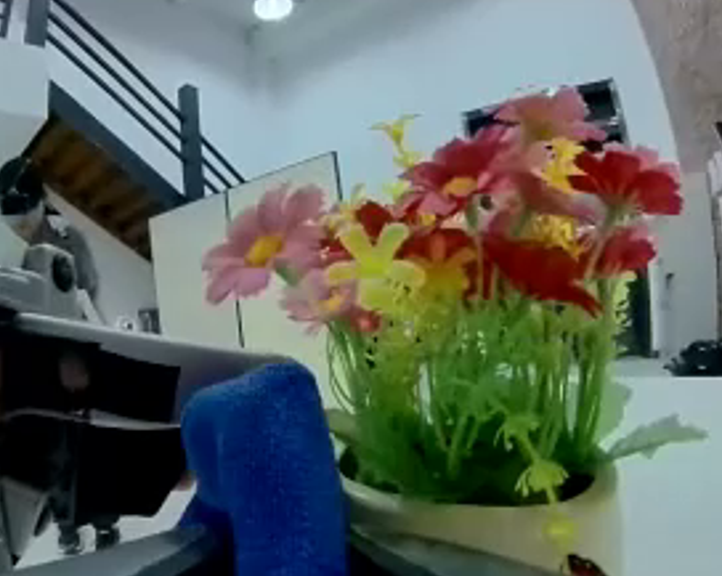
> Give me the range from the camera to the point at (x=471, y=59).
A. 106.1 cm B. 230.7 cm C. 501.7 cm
C.
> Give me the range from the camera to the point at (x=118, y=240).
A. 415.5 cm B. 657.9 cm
A.
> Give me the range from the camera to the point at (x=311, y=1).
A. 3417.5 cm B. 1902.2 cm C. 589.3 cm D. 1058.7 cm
C.
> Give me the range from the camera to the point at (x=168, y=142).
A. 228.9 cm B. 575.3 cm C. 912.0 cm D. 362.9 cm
D.
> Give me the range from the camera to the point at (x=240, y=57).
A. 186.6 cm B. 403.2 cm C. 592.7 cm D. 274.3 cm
C.
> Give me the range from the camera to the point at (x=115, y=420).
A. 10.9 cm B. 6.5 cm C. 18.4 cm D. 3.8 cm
A.
